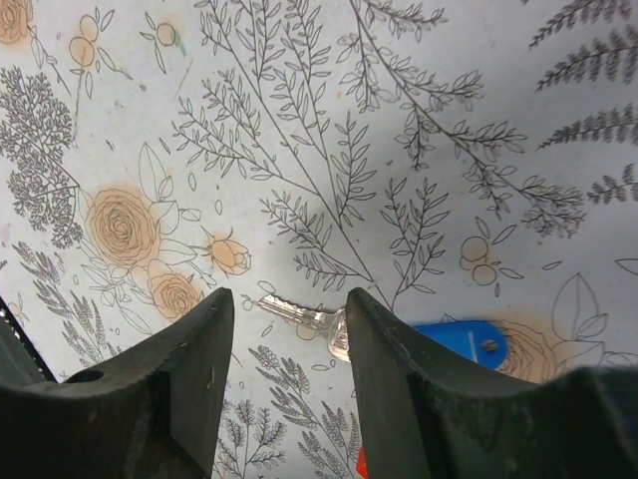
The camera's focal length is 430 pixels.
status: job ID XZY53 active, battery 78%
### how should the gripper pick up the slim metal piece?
Pinch gently across its narrow sides.

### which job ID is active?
The active job ID is XZY53.

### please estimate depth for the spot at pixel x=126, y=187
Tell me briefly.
Somewhere near 0.189 m.

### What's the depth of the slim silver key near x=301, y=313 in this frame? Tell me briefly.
Its depth is about 0.186 m.

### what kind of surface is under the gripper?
A pale surface printed with leaves, ferns and orange-tinted flowers.

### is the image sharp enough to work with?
Yes, it's a bit soft and grainy, but the main shapes are still clear.

